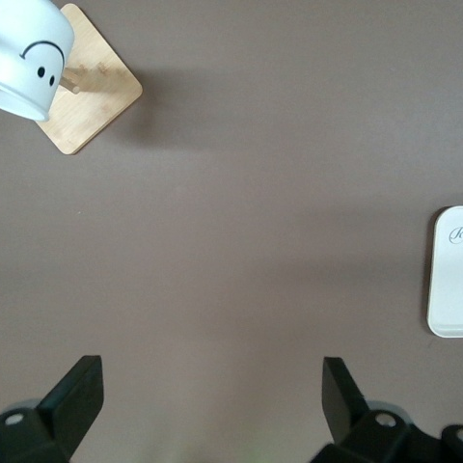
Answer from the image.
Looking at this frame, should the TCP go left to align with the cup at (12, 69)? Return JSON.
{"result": true}

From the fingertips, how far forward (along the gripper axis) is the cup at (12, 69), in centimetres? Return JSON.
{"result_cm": 14.2}

